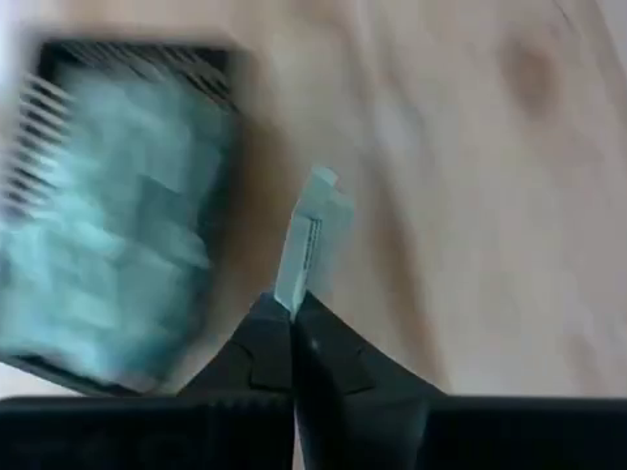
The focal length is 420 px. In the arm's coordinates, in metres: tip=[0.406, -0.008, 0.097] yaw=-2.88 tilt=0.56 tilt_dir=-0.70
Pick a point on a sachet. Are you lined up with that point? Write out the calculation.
Sachet: pixel (291, 290)
Spot straight below the gripper: (341, 298)
Error right in the image ≈ 0.003 m
Error up in the image ≈ 0.007 m
Image right, in the arm's axes = (cos(yaw), sin(yaw)) = (cos(-2.88), sin(-2.88)) = (-0.966, -0.259)
Image up, in the arm's axes = (-sin(yaw), cos(yaw)) = (0.259, -0.966)
Move = error right × image right + error up × image up = 0.003 × (-0.966, -0.259) + 0.007 × (0.259, -0.966) = (-0.001, -0.008) m
Goal = tip + move = (0.406, -0.008) + (-0.001, -0.008) = (0.405, -0.016) m
Length of the move = √((-0.001)² + (-0.008)²) = 0.008 m
Lined up (within 0.02 m)? 0.008 < 0.02, so yes
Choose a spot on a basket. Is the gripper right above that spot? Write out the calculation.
Basket: pixel (114, 235)
Spot straight below the gripper: (341, 298)
Error right in the image ≈ -0.080 m
Error up in the image ≈ 0.027 m
Image right, in the arm's axes = (cos(yaw), sin(yaw)) = (cos(-2.88), sin(-2.88)) = (-0.966, -0.259)
Image up, in the arm's axes = (-sin(yaw), cos(yaw)) = (0.259, -0.966)
Move = error right × image right + error up × image up = -0.080 × (-0.966, -0.259) + 0.027 × (0.259, -0.966) = (0.084, -0.005) m
Goal = tip + move = (0.406, -0.008) + (0.084, -0.005) = (0.490, -0.013) m
Length of the move = √(0.084² + (-0.005)²) = 0.084 m
Lined up (within 0.02 m)? 0.084 ≥ 0.02, so no
